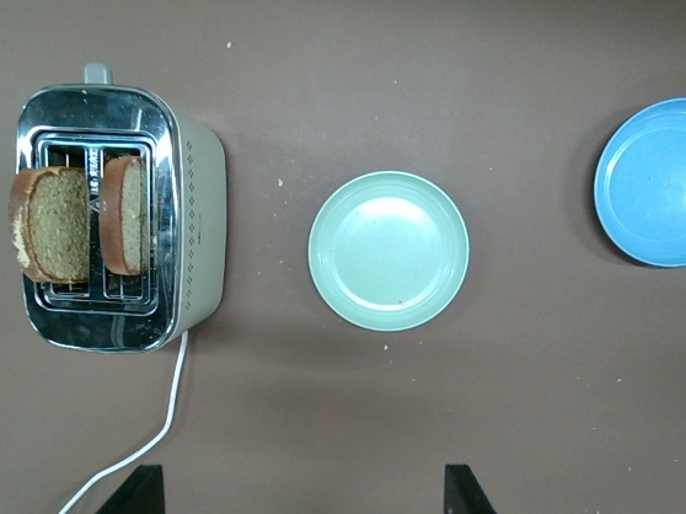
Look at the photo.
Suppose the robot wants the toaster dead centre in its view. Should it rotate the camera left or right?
left

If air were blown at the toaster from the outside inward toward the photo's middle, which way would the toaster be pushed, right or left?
right

